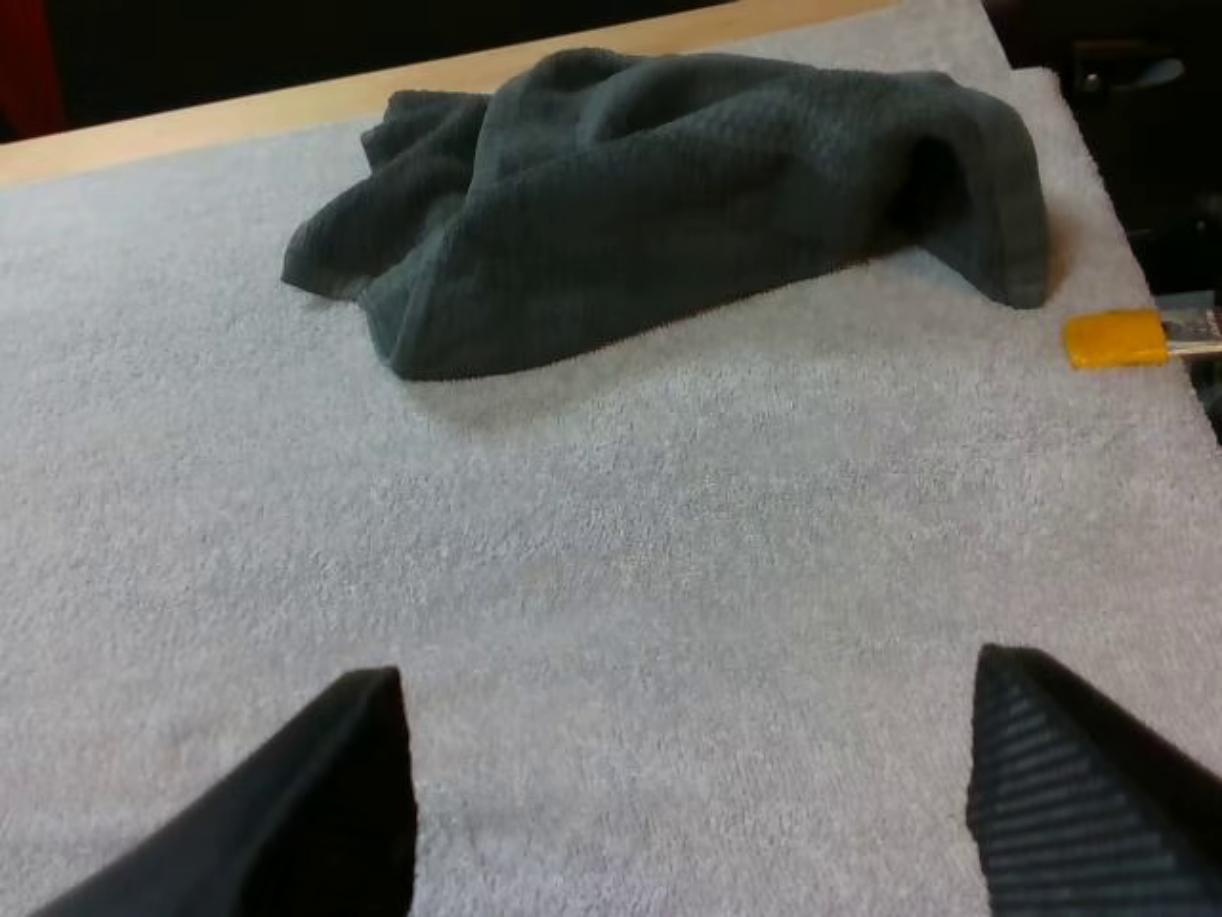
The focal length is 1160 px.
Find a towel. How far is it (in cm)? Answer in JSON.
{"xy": [669, 193], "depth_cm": 49.7}
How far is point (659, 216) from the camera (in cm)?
50.3
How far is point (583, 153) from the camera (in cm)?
50.3
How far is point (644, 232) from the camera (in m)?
0.505
